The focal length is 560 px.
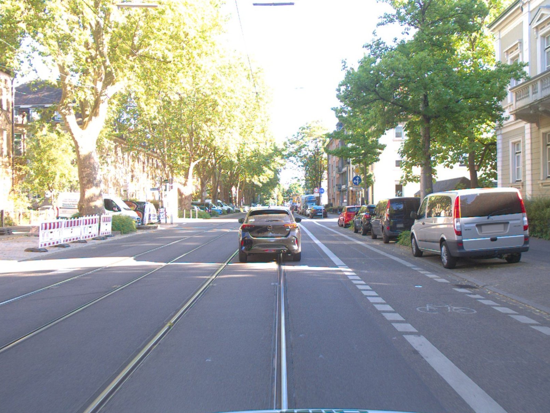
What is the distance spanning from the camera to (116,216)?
32309mm

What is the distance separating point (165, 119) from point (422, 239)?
174 feet

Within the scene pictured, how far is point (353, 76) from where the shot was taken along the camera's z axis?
17837 mm

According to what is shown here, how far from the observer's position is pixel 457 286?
10884mm

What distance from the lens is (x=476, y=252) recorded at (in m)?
13.1

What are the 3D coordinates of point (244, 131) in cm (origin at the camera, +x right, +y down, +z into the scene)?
(-355, -831, 6453)

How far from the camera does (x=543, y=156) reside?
22452mm

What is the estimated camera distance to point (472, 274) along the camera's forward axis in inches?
492

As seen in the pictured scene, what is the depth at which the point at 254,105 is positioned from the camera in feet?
207

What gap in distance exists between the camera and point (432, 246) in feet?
50.4

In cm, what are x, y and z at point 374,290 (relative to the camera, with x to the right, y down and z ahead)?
(180, 144, 1001)

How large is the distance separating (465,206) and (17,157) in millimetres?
44033

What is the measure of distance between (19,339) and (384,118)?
15.2 m

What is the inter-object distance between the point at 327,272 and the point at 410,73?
756cm

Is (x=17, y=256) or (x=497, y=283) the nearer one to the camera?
(x=497, y=283)

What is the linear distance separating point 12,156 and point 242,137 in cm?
2483

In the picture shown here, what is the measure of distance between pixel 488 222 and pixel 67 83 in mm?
25082

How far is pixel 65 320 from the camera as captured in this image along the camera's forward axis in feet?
25.4

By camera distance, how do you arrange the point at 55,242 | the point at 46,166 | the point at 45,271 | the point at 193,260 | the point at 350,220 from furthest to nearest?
1. the point at 46,166
2. the point at 350,220
3. the point at 55,242
4. the point at 193,260
5. the point at 45,271

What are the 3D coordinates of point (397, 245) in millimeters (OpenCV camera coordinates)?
(4648, 1398, 20921)

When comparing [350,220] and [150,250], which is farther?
[350,220]

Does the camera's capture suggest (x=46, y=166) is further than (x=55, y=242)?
Yes

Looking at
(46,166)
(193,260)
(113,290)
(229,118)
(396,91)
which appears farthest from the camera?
(229,118)
